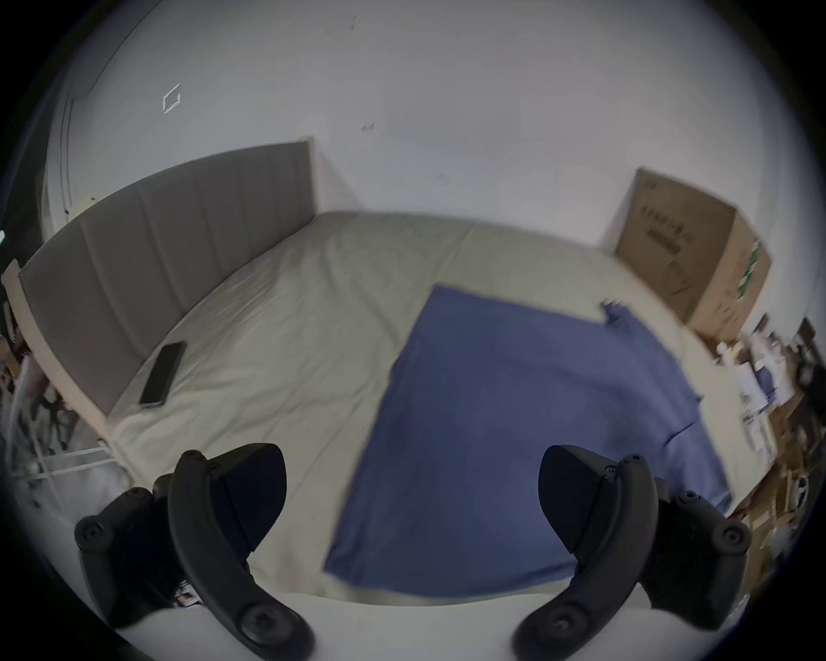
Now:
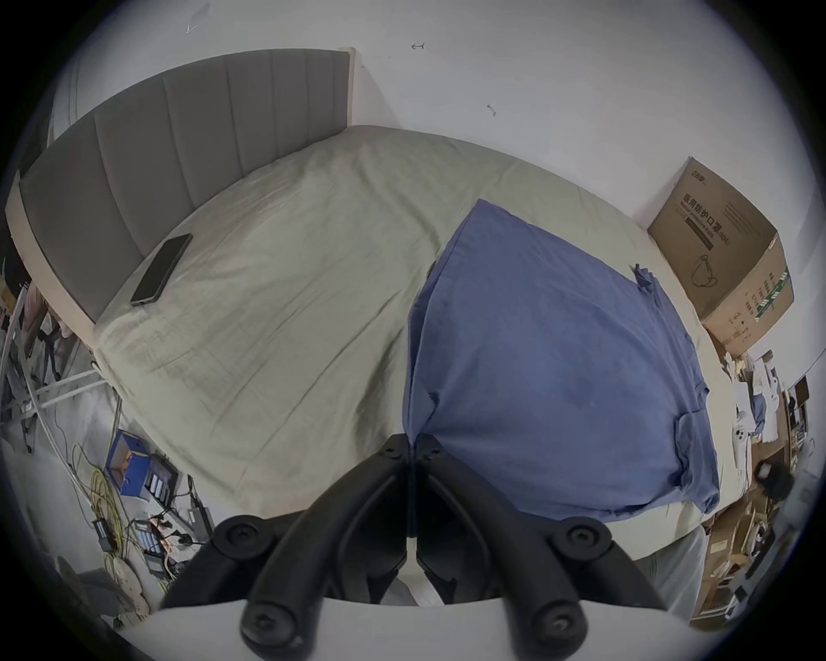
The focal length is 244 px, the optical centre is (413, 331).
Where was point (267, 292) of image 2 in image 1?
[255, 404]
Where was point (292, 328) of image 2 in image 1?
[279, 436]
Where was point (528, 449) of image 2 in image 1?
[490, 518]
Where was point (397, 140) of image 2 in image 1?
[361, 227]
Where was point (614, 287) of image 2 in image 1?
[578, 336]
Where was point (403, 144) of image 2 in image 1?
[367, 231]
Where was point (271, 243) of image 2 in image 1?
[254, 356]
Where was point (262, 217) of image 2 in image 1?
[244, 327]
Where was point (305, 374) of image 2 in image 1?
[293, 475]
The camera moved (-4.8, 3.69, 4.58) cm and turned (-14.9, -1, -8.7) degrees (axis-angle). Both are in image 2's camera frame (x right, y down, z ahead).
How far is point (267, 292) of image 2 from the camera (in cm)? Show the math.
In image 1: (255, 404)
Lens distortion: too large to triangulate
Estimated depth ≈ 25.4 cm
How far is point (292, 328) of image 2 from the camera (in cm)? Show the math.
In image 1: (279, 436)
Lens distortion: too large to triangulate
Estimated depth ≈ 23.3 cm
